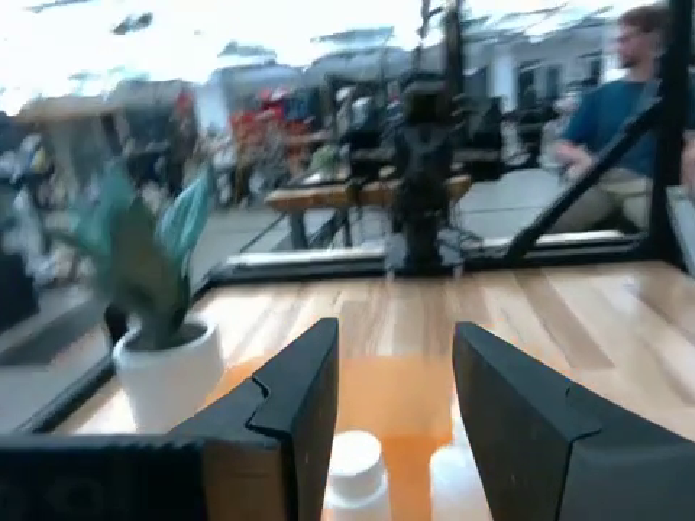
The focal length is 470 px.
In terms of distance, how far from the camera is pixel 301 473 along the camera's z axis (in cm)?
7.1

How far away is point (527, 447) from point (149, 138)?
16.054 ft

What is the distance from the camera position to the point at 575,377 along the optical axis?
1.465ft

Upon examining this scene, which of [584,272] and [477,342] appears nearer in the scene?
[477,342]

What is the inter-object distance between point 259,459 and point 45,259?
4.751 metres

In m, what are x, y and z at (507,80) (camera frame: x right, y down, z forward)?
(1.233, -1.388, 3.573)

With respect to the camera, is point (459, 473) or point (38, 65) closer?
point (459, 473)

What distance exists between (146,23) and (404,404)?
4664mm

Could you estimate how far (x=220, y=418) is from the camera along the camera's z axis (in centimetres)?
6.4

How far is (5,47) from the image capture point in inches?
154.72

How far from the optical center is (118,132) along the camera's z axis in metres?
4.375

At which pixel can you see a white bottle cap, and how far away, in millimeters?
(356, 462), 271 millimeters

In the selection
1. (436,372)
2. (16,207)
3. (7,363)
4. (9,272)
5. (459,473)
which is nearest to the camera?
(459,473)

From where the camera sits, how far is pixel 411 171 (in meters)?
0.564

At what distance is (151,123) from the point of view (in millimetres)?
4403

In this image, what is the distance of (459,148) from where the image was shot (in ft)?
1.915

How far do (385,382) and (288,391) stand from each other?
34.1 centimetres

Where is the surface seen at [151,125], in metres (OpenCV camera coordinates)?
(-1.825, -1.260, 4.403)
